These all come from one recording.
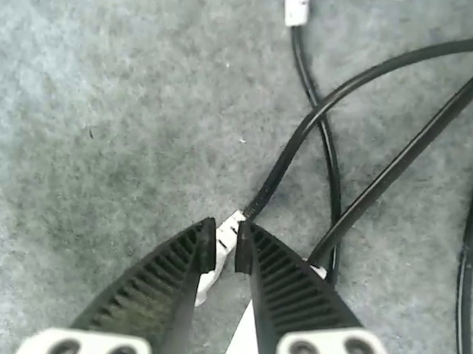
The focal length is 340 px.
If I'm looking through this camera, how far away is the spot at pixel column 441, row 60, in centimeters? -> 12.5 cm
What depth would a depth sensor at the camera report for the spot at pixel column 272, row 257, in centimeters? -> 10.7 cm
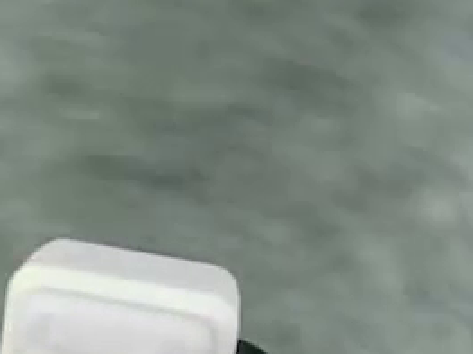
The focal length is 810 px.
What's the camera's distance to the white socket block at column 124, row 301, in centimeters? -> 11.1 cm
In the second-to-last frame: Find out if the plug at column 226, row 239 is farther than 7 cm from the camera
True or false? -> true
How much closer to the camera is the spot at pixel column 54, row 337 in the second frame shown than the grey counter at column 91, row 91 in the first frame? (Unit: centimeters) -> 4.6 cm
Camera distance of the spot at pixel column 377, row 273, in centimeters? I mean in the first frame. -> 14.5 cm
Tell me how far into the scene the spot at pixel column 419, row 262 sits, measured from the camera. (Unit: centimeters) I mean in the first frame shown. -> 14.1 cm
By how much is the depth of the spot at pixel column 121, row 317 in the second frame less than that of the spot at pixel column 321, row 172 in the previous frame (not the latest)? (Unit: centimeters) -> 3.0 cm
